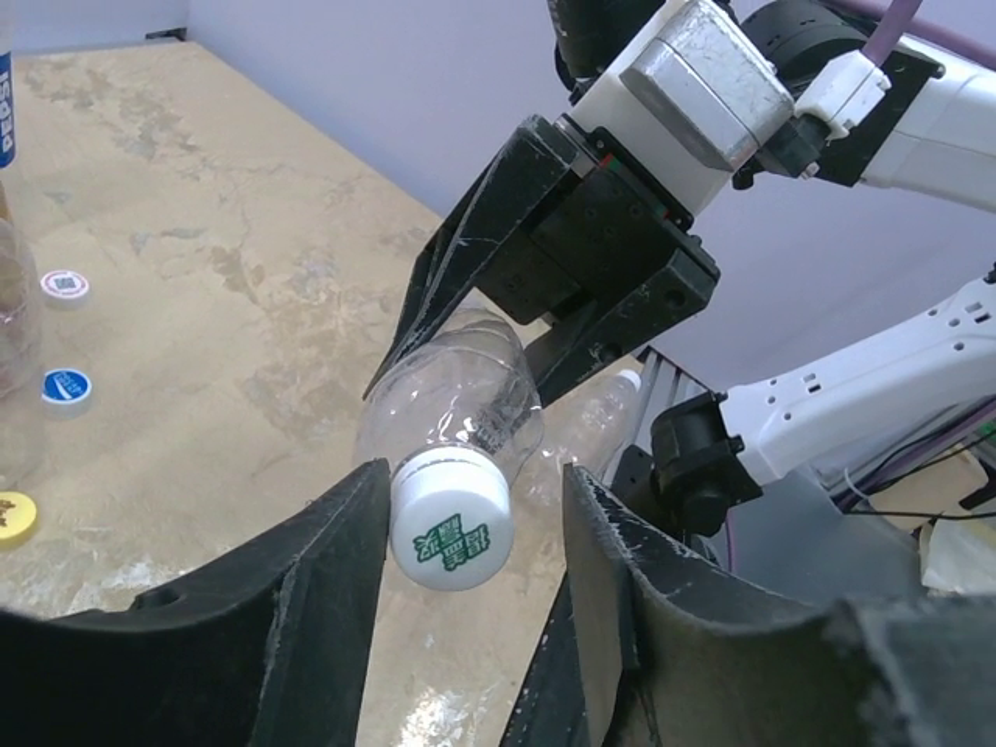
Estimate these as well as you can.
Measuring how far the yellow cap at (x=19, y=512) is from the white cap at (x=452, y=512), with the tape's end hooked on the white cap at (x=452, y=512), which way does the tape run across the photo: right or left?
Left.
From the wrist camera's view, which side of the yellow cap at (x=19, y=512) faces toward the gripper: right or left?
Right.
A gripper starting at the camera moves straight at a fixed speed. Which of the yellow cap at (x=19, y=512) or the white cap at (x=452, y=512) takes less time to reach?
The white cap.
